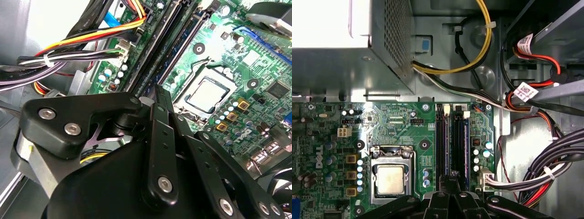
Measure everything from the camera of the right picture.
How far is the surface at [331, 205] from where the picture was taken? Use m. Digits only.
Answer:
0.20
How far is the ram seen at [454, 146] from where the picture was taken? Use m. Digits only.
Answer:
0.20
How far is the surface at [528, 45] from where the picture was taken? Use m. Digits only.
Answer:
0.15
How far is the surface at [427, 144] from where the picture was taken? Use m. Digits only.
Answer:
0.21
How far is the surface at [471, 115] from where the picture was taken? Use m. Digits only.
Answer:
0.21
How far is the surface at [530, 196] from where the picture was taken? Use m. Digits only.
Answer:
0.16
